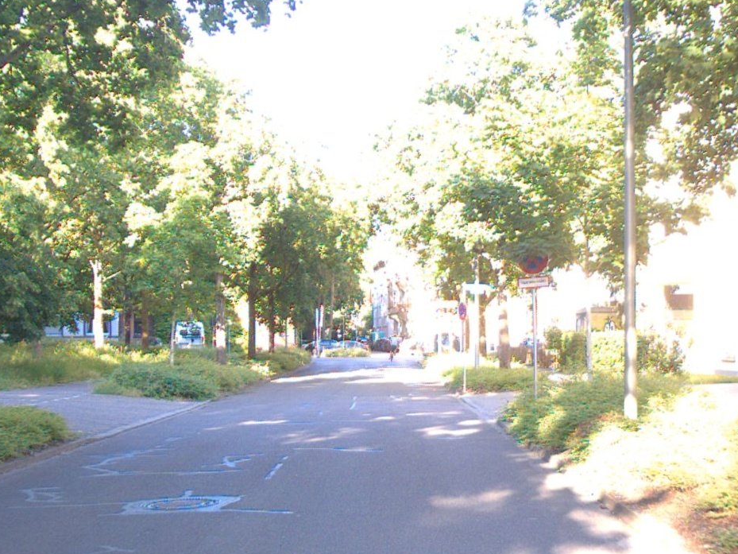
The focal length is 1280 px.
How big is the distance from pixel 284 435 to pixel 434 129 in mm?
18704

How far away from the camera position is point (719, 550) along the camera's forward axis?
358 inches

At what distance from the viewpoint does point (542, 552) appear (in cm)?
949

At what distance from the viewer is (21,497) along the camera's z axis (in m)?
13.6

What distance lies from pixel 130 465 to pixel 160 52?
703 centimetres

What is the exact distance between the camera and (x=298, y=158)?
52093 millimetres

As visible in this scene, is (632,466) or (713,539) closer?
(713,539)

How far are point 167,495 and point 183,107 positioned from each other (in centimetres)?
3807

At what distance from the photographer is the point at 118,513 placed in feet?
39.7

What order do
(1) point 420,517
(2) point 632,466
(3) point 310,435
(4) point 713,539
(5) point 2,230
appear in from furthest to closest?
(5) point 2,230 → (3) point 310,435 → (2) point 632,466 → (1) point 420,517 → (4) point 713,539

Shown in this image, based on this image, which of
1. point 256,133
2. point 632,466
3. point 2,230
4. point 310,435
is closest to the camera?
point 632,466

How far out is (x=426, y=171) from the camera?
37195 millimetres

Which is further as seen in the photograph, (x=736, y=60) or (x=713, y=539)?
(x=736, y=60)

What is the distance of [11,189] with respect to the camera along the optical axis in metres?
36.3

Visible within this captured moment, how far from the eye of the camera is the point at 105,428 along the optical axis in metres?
23.7

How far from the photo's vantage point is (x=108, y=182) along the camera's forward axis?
4449cm

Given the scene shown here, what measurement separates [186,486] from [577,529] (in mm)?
5120

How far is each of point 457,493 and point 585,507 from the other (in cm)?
158

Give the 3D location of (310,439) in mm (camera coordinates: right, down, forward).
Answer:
(-927, 2442, 20140)

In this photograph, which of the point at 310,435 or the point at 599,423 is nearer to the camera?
the point at 599,423

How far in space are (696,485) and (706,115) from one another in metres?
6.03

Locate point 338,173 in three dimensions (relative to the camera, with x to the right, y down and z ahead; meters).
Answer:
(-1.38, -4.56, 59.94)

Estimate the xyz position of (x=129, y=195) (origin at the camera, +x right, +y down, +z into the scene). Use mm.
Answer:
(-8189, -2628, 44548)
